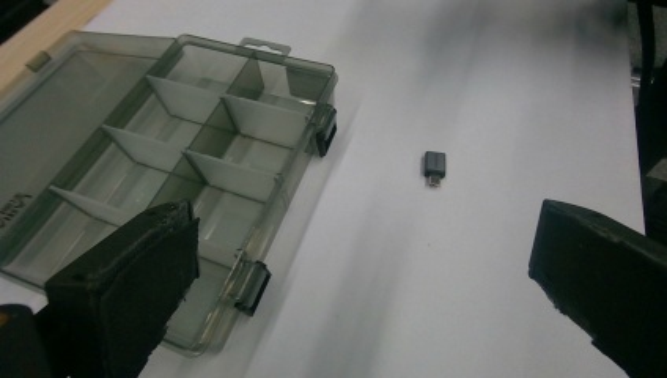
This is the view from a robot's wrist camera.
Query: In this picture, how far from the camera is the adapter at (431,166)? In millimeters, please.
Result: Roughly 242 mm.
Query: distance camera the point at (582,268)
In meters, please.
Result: Maybe 0.074 m.
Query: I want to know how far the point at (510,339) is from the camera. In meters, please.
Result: About 0.195 m from the camera.
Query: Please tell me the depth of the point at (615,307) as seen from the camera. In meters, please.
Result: 0.067 m, roughly.
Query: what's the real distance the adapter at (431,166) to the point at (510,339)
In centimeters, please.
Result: approx 11.7 cm
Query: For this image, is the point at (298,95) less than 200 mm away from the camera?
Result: No
